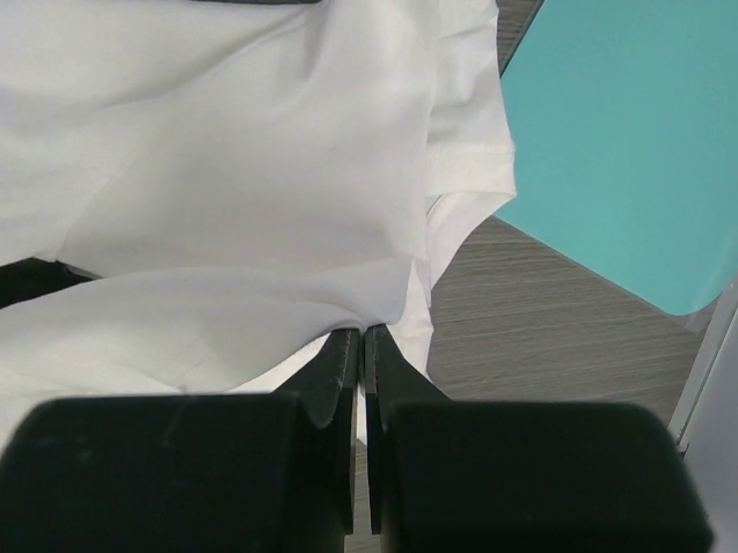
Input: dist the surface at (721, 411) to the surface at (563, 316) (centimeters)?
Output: 26.3 centimeters.
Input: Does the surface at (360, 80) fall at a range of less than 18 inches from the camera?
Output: Yes.
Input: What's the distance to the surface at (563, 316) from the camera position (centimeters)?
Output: 31.2 centimeters.
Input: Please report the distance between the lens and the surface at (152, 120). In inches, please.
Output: 7.6 inches.
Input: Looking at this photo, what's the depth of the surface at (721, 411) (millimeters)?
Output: 435 millimeters.
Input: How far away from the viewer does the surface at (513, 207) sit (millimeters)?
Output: 265 millimeters.
